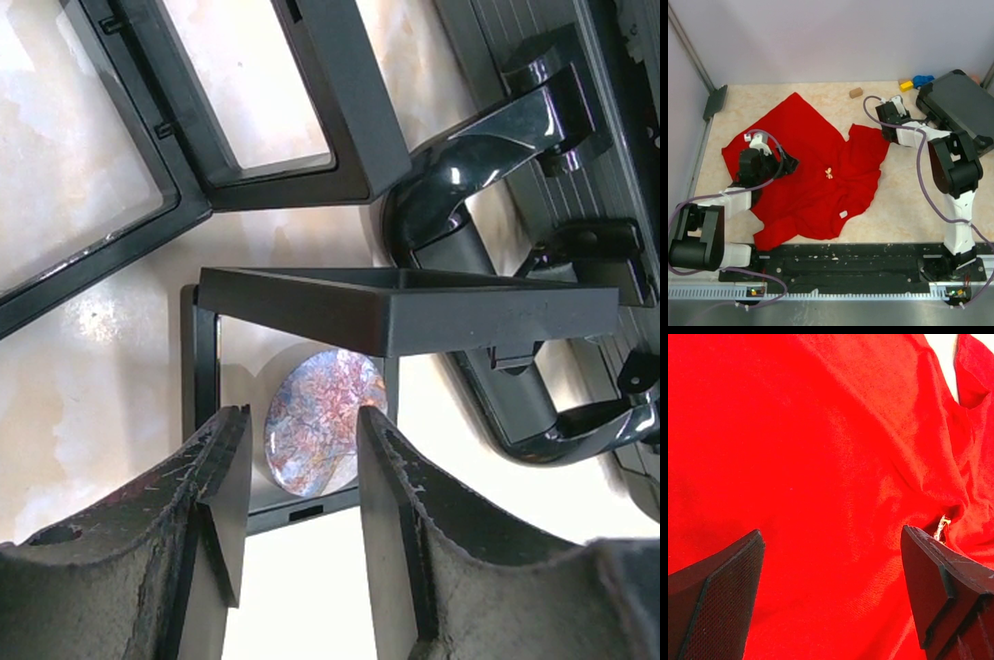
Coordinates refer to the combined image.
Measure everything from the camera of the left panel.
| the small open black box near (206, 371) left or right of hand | left |
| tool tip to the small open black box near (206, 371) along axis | 0.011 metres |
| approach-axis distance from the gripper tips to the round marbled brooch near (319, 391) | 0.015 metres |
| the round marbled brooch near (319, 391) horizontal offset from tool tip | right by 0.005 metres |
